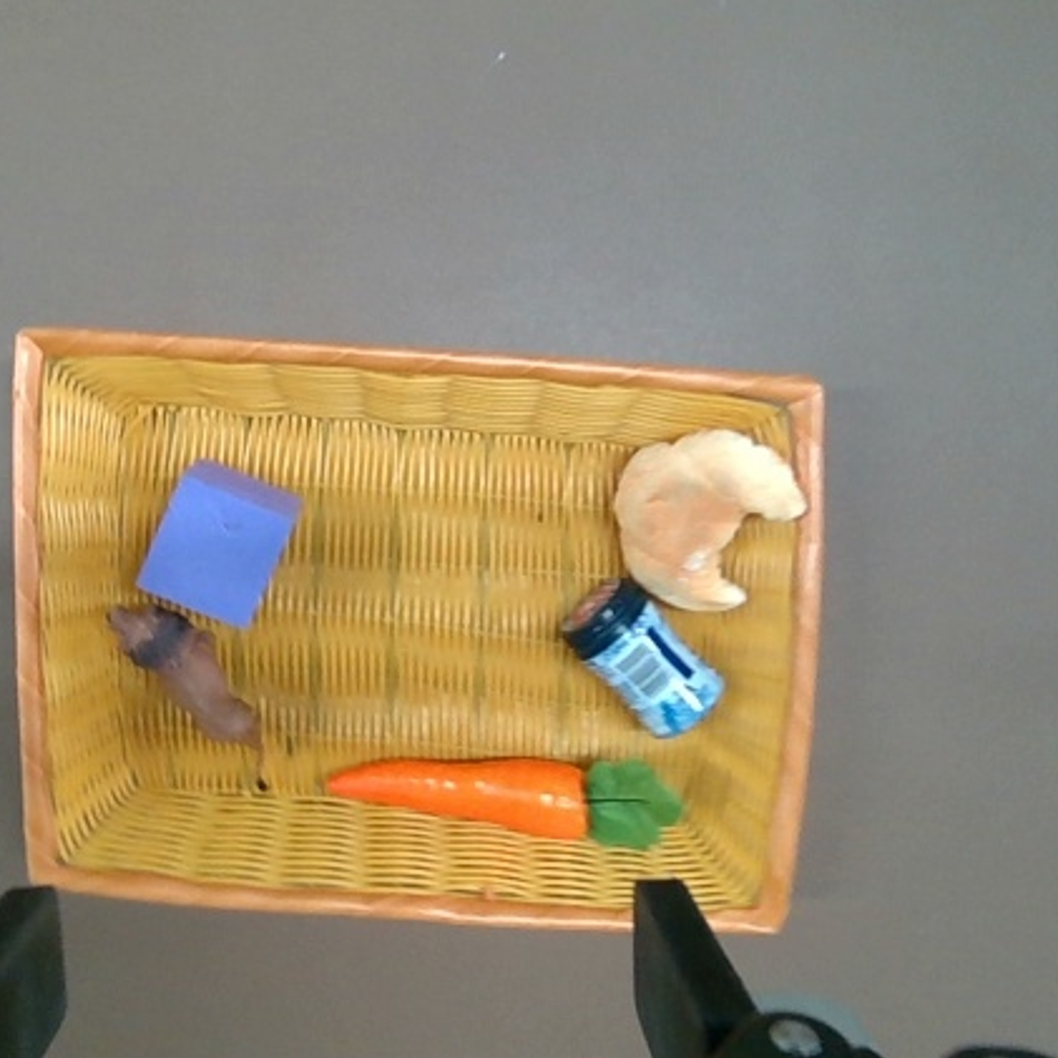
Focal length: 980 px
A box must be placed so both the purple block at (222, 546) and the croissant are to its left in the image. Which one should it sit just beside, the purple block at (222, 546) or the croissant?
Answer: the croissant
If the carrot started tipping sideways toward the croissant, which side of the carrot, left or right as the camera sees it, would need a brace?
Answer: right
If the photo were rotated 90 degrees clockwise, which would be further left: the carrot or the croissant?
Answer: the carrot
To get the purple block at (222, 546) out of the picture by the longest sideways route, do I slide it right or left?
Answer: right
